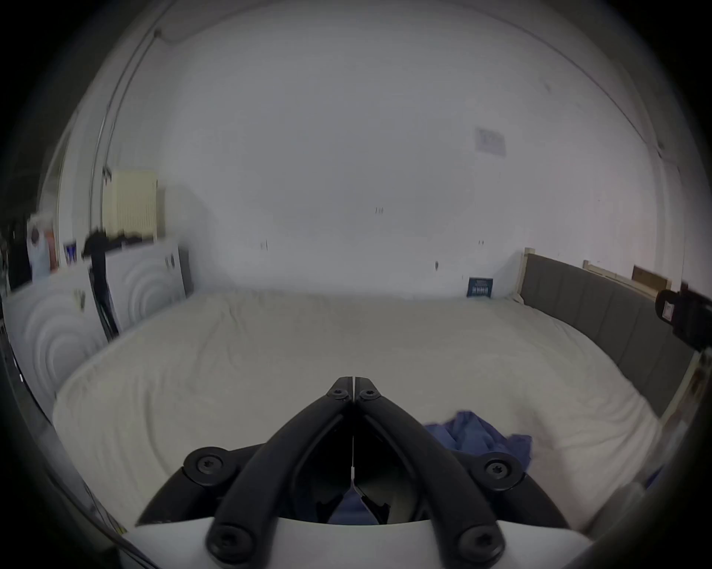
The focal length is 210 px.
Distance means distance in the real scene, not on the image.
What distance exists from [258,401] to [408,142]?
1273mm

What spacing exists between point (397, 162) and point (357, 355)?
3.150 ft

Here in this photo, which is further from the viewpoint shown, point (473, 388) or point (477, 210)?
point (477, 210)

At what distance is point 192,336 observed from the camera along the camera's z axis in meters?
0.598

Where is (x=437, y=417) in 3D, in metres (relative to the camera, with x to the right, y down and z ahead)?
(0.176, 0.286, 0.379)

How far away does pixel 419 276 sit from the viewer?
115.5cm

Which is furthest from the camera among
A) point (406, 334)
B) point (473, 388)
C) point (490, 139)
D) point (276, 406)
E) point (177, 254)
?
point (177, 254)

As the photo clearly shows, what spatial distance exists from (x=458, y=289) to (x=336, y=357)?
0.903 meters

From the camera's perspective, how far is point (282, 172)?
101.0 centimetres

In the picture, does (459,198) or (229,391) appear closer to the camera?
(229,391)

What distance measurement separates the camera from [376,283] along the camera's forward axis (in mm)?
1172

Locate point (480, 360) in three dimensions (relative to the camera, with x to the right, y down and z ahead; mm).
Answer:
(385, 233, 560)

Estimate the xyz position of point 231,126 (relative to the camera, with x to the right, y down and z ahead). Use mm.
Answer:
(-773, -992, 910)

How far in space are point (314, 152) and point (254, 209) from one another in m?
0.465

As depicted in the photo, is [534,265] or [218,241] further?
[218,241]

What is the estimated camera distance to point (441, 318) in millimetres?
858

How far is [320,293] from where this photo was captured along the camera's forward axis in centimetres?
119.7

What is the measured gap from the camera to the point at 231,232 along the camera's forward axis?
111.1cm

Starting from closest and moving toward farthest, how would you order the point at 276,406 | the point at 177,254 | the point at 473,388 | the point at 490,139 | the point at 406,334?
the point at 276,406, the point at 473,388, the point at 406,334, the point at 490,139, the point at 177,254

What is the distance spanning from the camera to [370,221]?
3.543ft

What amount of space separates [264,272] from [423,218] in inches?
37.41

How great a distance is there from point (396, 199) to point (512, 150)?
873 millimetres

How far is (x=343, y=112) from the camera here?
90.3cm
